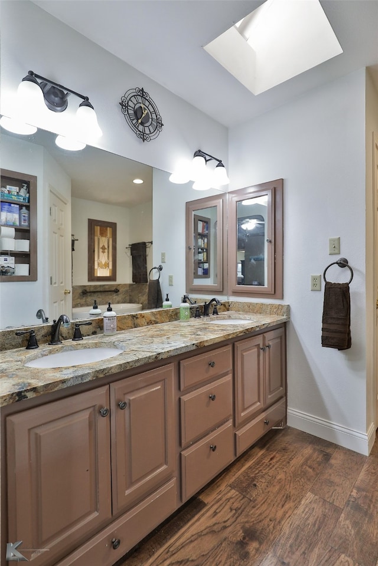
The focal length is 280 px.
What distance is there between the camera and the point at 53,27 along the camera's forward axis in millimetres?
1400

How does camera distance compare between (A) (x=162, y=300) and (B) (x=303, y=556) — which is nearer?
(B) (x=303, y=556)

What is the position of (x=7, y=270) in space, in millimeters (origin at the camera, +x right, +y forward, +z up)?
(-800, 1243, 54)

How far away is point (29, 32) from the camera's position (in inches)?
51.8

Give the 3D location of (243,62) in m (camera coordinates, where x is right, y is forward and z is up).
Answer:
(0.36, 1.90, 1.49)

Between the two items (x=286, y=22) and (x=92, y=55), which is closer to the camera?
(x=92, y=55)

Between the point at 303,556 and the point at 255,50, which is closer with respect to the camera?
the point at 303,556

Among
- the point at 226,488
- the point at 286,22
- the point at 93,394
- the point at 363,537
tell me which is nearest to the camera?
the point at 93,394

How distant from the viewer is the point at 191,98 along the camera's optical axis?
2082 mm

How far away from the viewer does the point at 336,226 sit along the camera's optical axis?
1.91 metres

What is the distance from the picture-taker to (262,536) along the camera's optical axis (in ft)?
4.09

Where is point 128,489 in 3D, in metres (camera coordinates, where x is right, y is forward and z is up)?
(-0.24, 1.10, -0.81)

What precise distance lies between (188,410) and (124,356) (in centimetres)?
46

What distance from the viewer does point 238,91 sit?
200cm

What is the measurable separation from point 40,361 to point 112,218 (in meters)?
0.89

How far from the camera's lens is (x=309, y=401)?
6.79 ft

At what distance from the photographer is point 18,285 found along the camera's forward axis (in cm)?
130

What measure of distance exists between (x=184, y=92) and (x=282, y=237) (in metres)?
1.27

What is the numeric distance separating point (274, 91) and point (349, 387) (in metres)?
2.12

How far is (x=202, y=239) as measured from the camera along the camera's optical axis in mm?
2381

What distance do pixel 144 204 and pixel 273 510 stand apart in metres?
1.84

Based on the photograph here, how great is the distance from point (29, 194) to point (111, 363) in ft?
2.93

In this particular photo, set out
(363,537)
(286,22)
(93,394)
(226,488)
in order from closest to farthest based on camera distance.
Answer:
1. (93,394)
2. (363,537)
3. (226,488)
4. (286,22)
